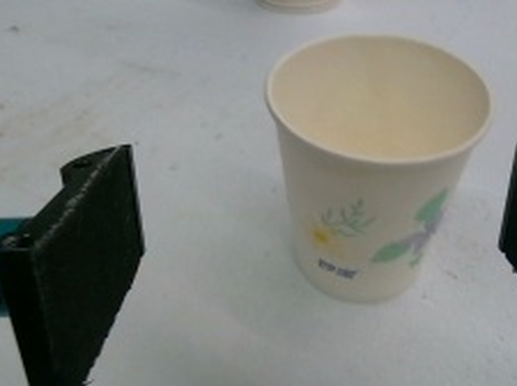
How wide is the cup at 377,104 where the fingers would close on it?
about 5.8 cm
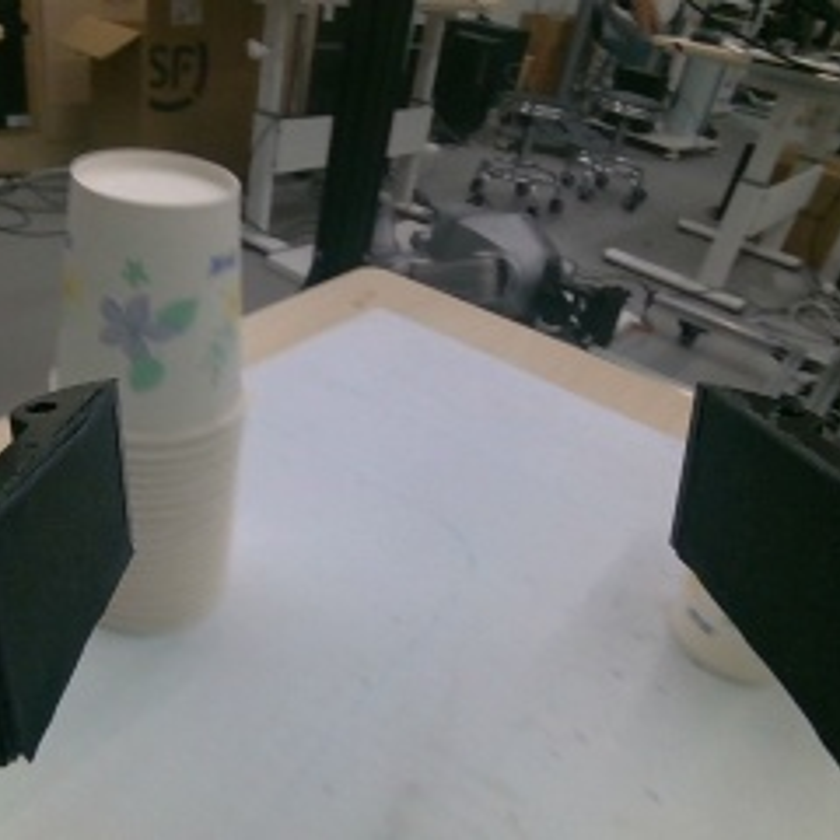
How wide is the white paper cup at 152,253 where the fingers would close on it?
about 5.6 cm
